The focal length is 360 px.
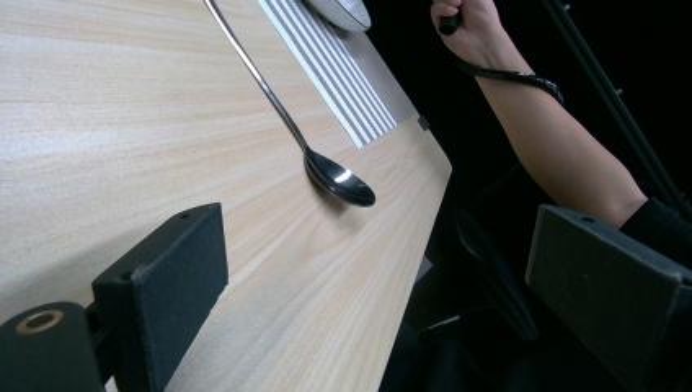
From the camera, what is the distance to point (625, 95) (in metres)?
1.041

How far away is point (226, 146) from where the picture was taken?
0.165 m

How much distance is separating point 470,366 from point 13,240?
12.97 inches

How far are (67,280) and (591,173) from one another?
477mm

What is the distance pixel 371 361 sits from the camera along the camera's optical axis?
16.9 centimetres

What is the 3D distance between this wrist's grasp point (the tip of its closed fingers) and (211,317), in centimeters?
6.3

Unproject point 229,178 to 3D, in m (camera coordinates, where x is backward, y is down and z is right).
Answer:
(-0.156, -0.008, -0.052)

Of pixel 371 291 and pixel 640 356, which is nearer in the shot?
pixel 640 356

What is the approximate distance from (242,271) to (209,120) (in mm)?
75

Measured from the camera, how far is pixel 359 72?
404 millimetres

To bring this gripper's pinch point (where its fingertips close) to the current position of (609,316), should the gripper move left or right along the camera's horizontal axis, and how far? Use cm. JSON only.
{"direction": "right", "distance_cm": 4.5}

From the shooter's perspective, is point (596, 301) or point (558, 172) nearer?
point (596, 301)

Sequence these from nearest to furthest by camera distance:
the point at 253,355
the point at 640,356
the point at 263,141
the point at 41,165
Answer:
the point at 640,356, the point at 41,165, the point at 253,355, the point at 263,141

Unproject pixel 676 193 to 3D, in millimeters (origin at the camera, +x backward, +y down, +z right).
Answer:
(-1027, -8, 965)

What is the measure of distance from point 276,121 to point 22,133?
125 mm

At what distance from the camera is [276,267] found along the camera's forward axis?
0.152 meters

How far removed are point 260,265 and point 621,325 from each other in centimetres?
11.7

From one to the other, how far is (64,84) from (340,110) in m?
0.207

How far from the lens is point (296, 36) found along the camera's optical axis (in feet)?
0.998

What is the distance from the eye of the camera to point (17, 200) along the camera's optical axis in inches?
3.59

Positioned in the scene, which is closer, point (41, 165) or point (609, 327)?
point (609, 327)

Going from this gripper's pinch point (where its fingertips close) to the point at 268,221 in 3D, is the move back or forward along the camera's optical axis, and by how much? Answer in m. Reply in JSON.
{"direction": "forward", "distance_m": 0.049}

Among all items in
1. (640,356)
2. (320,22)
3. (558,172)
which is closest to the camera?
(640,356)

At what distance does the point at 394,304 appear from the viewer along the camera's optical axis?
0.211 metres

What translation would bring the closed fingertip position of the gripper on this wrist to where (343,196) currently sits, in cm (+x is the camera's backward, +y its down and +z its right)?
(-8.8, -0.7, -1.1)

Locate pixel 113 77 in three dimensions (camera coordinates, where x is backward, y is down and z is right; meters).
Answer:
(-0.134, -0.045, -0.089)

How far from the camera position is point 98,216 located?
0.345 ft
